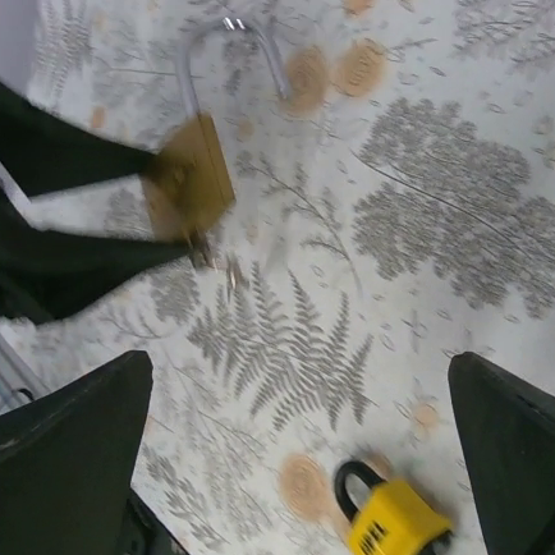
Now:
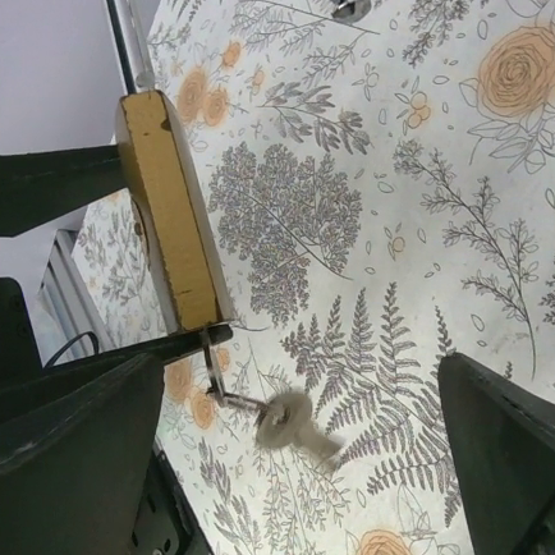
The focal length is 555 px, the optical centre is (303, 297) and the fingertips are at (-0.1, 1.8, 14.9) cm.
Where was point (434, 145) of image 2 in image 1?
[259, 150]
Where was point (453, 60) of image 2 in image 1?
[258, 85]
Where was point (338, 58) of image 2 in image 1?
[179, 101]
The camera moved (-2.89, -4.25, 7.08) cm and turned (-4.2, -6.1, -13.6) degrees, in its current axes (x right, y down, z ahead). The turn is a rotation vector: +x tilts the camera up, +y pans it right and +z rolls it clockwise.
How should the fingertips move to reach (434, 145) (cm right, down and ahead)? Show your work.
In image 1: (259, 150)
Lens distortion: small
Without the rotation = (259, 150) rotated by (4.2, 6.1, 13.6) degrees = (359, 106)
Disparity in x = 359 - 434 = -75 px
Pixels from centre = 359 - 303 = 56 px
Depth = (focal length * move right - pixels from centre * move ahead) / disparity = (555 * (-2.89) - 56 * 7.08) / (-75) = (-1603.95 - 396.48) / (-75) = -2000.43 / (-75) = 26.7 cm
Right of the camera = (x - centre x) * depth / focal length = (434 - 303) * 26.7 / 555 = 6.3 cm
Down from the camera = (y - centre y) * depth / focal length = (145 - 297) * 26.7 / 555 = -7.3 cm
From the fingertips = (right, down, depth) - fingertips = (6.3, -7.3, 26.7) - (-0.1, 1.8, 14.9) = (6.4, -9.1, 11.8) cm
If I closed now, would that point be between the fingertips? no
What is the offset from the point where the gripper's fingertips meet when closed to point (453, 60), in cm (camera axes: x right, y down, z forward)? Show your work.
In image 1: (258, 85)
Lens distortion: small
Without the rotation = (258, 85) rotated by (4.2, 6.1, 13.6) degrees = (374, 39)
Disparity in x = 374 - 453 = -79 px
Pixels from centre = 374 - 303 = 71 px
Depth = (focal length * move right - pixels from centre * move ahead) / disparity = (555 * (-2.89) - 71 * 7.08) / (-79) = (-1603.95 - 502.68) / (-79) = -2106.63 / (-79) = 26.7 cm
Right of the camera = (x - centre x) * depth / focal length = (453 - 303) * 26.7 / 555 = 7.2 cm
Down from the camera = (y - centre y) * depth / focal length = (60 - 297) * 26.7 / 555 = -11.4 cm
From the fingertips = (right, down, depth) - fingertips = (7.2, -11.4, 26.7) - (-0.1, 1.8, 14.9) = (7.3, -13.2, 11.8) cm
If I closed now, would that point be between the fingertips? no
